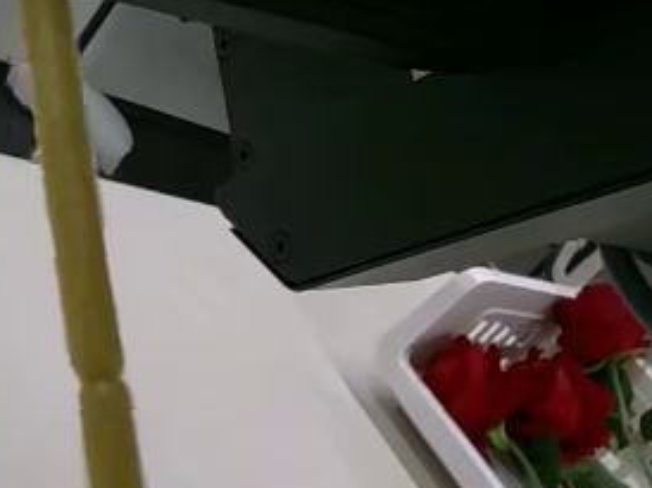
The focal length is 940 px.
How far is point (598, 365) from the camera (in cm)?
77.6
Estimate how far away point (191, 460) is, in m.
0.515
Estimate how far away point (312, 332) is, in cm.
73.1
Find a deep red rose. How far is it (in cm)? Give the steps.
Position in the image: (600, 322)
Opposite edges: (580, 293), (610, 355)
Size in pixels = sqrt((610 - 580)**2 + (355 - 293)**2) = 69 px
Actual size ~ 5.6 cm
Depth = focal length * actual size / size in pixels = 940 * 5.6 / 69 = 76.3 cm
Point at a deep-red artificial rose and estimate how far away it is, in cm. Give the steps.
Position in the image: (472, 386)
Opposite edges: (443, 352), (505, 415)
Size in pixels = sqrt((505 - 443)**2 + (415 - 352)**2) = 88 px
Actual size ~ 6.2 cm
Depth = focal length * actual size / size in pixels = 940 * 6.2 / 88 = 66.2 cm
